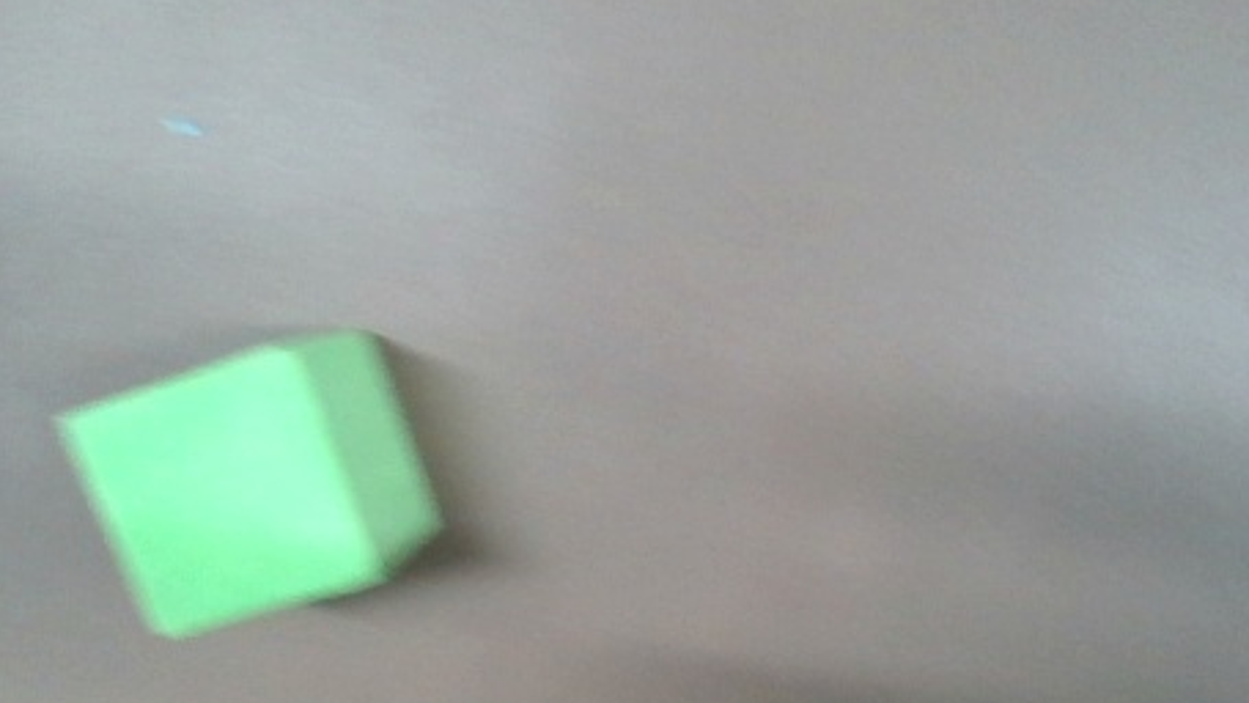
<question>How wide is the green block, for grasping purposes? Give it in cm. A rough figure will do. Number only.</question>
<answer>6</answer>
<question>In the real world, how long is the green block? Give it in cm. A rough figure will do. Number only.</question>
<answer>9</answer>
<question>I'd like the distance from the camera to the green block. Give it in cm. A rough figure will do. Number only.</question>
<answer>25</answer>
